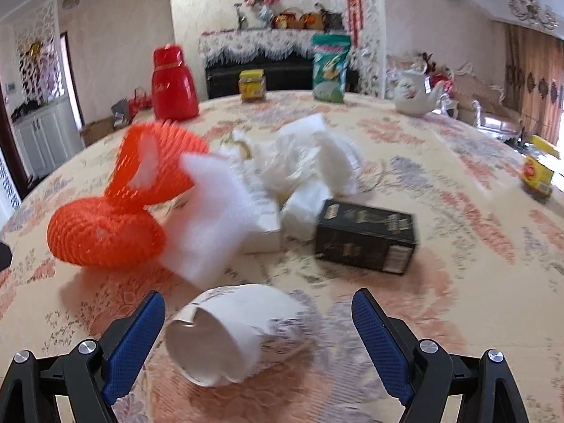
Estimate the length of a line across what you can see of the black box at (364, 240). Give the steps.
True size ~ 5.3 cm
Endpoints: (359, 268), (371, 206)
Size in pixels = sqrt((371 - 359)**2 + (268 - 206)**2) = 63 px
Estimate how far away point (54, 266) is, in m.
0.229
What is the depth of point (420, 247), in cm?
21.9
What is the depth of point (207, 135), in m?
0.540
